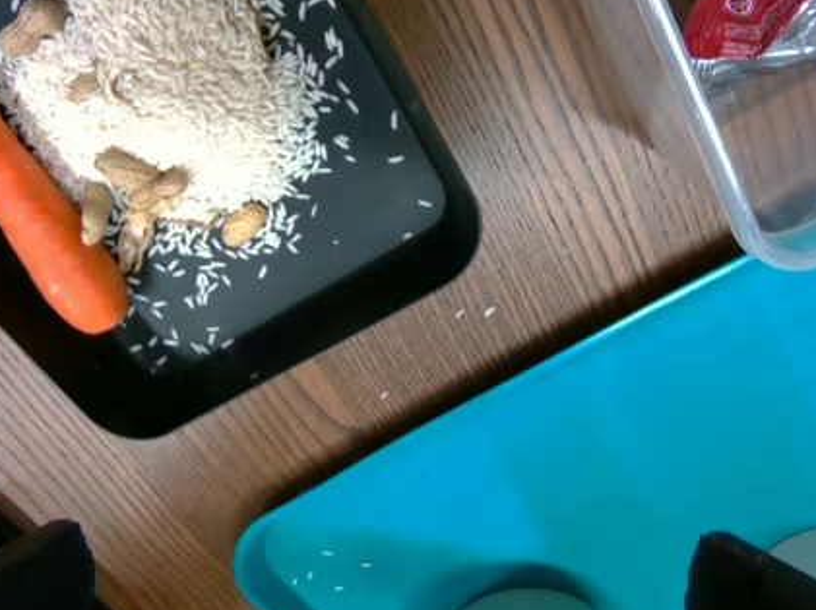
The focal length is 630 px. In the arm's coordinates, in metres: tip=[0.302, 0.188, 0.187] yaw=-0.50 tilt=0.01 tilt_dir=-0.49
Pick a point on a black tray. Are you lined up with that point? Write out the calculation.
Black tray: pixel (365, 270)
Going straight down, the gripper lands at: (385, 213)
Error right in the picture ≈ -0.009 m
Error up in the picture ≈ -0.025 m
Picture right, in the arm's axes = (cos(yaw), sin(yaw)) = (cos(-0.50), sin(-0.50)) = (0.878, -0.479)
Picture up, in the arm's axes = (-sin(yaw), cos(yaw)) = (0.479, 0.878)
Move = error right · picture right + error up · picture up = -0.009 · (0.878, -0.479) + (-0.025) · (0.479, 0.878) = (-0.020, -0.018) m
New position = tip + move = (0.302, 0.188) + (-0.020, -0.018) = (0.282, 0.170) m
Distance to move = √((-0.020)² + (-0.018)²) = 0.027 m
Lined up (within 0.02 m)? 0.027 ≥ 0.02, so no
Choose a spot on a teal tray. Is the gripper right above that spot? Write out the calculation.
Teal tray: pixel (784, 407)
Going straight down, the gripper lands at: (385, 213)
Error right in the picture ≈ 0.198 m
Error up in the picture ≈ -0.096 m
Picture right, in the arm's axes = (cos(yaw), sin(yaw)) = (cos(-0.50), sin(-0.50)) = (0.878, -0.479)
Picture up, in the arm's axes = (-sin(yaw), cos(yaw)) = (0.479, 0.878)
Move = error right · picture right + error up · picture up = 0.198 · (0.878, -0.479) + (-0.096) · (0.479, 0.878) = (0.128, -0.179) m
New position = tip + move = (0.302, 0.188) + (0.128, -0.179) = (0.430, 0.009) m
Distance to move = √(0.128² + (-0.179)²) = 0.220 m
Lined up (within 0.02 m)? 0.220 ≥ 0.02, so no
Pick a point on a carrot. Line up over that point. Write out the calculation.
Carrot: pixel (72, 270)
Going straight down, the gripper lands at: (385, 213)
Error right in the picture ≈ -0.125 m
Error up in the picture ≈ -0.017 m
Picture right, in the arm's axes = (cos(yaw), sin(yaw)) = (cos(-0.50), sin(-0.50)) = (0.878, -0.479)
Picture up, in the arm's axes = (-sin(yaw), cos(yaw)) = (0.479, 0.878)
Move = error right · picture right + error up · picture up = -0.125 · (0.878, -0.479) + (-0.017) · (0.479, 0.878) = (-0.118, 0.045) m
New position = tip + move = (0.302, 0.188) + (-0.118, 0.045) = (0.184, 0.233) m
Distance to move = √((-0.118)² + 0.045²) = 0.126 m
Already lined up (within 0.02 m)? 0.126 ≥ 0.02, so no
